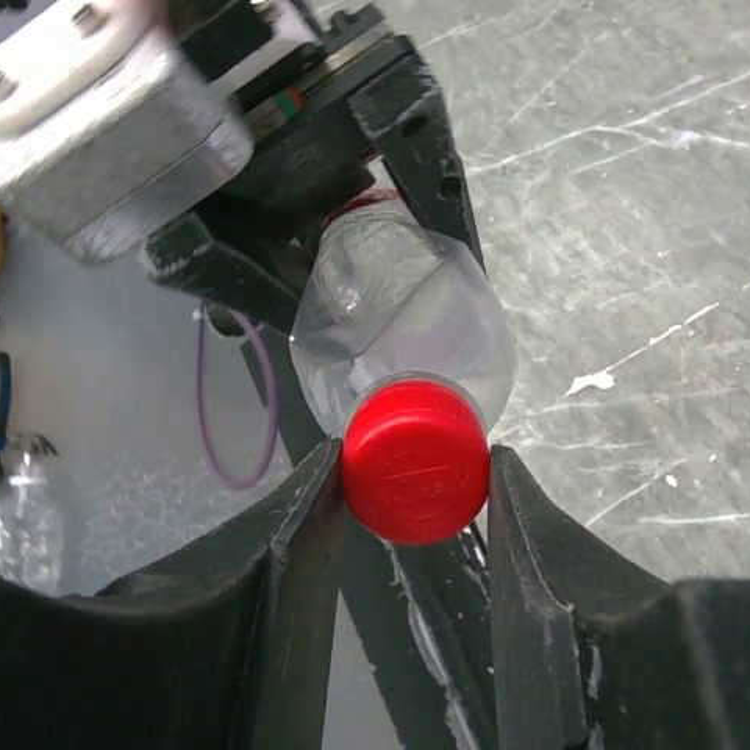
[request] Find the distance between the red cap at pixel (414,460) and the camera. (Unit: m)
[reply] Roughly 0.132 meters.
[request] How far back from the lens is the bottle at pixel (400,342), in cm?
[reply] 17.6 centimeters, roughly.
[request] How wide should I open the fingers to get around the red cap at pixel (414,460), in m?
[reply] 0.029 meters
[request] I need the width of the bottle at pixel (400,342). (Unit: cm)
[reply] About 6.2 centimeters, judging by the image.
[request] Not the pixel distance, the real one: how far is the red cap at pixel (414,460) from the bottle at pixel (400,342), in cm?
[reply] Roughly 5.0 centimeters in a straight line.
